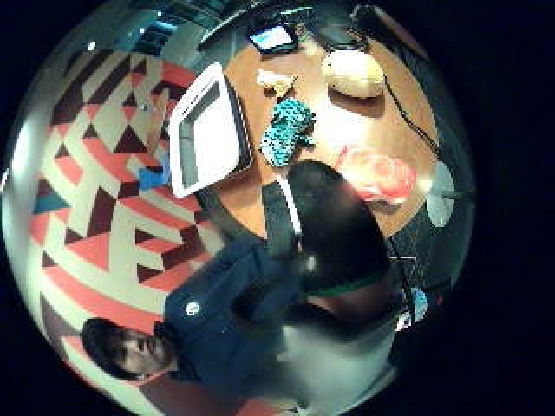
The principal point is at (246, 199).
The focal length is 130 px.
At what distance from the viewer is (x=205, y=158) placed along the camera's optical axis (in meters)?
0.454

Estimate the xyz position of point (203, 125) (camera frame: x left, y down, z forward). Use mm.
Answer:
(161, -279, 458)

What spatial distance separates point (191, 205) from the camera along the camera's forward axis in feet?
7.222

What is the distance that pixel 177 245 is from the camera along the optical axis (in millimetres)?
1437

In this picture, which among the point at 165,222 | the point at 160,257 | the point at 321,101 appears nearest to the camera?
the point at 321,101

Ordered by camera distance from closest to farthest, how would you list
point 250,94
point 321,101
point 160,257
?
point 321,101, point 250,94, point 160,257

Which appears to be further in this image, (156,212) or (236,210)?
(156,212)

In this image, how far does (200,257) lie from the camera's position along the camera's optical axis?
4.598 ft

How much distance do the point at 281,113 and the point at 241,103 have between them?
215 millimetres

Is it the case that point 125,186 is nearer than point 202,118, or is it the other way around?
point 202,118

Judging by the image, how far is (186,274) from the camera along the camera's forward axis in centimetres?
112.4

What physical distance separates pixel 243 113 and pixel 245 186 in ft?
0.743

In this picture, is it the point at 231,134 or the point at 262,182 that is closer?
the point at 231,134

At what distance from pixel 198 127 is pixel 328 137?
0.464 meters

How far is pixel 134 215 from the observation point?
4.725ft

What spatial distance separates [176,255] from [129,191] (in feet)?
4.224

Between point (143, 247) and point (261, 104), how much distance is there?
5.417ft

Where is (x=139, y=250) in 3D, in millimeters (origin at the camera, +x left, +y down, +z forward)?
(1125, 548, 1119)

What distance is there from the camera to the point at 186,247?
4.806 ft

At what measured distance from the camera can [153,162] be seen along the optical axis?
2.040 m

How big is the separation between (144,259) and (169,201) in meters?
1.109

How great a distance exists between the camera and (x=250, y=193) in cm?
37.4

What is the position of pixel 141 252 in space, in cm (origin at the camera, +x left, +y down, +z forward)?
(109.9, 56.2, 111.6)
